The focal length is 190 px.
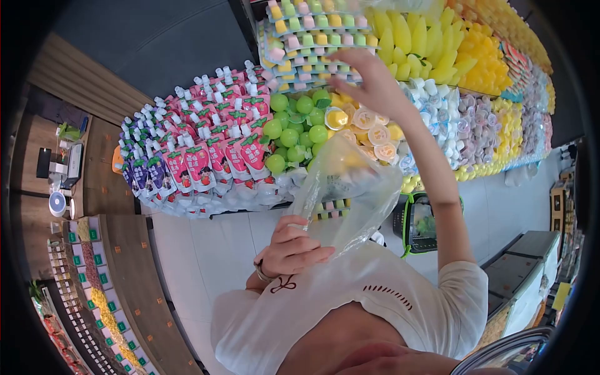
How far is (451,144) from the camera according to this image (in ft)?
1.489

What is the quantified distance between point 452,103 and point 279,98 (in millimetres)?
512

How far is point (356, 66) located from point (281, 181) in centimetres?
31.9

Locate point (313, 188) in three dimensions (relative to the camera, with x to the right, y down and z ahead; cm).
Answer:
(2.1, 0.7, 27.1)

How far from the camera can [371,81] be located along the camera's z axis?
0.683ft

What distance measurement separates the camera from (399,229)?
1.166m

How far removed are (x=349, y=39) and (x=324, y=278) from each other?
1.548 ft

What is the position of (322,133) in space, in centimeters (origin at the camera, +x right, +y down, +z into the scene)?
(5.4, -11.9, 43.5)

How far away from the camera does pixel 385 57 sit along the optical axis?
361 millimetres

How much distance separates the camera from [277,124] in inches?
16.93

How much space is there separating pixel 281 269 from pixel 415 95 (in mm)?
484

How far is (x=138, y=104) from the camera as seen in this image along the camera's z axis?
377 mm

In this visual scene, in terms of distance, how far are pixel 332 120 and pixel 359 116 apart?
66 mm

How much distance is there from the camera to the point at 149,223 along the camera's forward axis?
4.881 ft

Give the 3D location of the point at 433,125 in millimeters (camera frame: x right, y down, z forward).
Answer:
(373, -163, 415)

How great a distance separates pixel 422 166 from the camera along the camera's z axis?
264 mm

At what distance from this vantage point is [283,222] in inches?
10.08

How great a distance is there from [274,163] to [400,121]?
0.301m
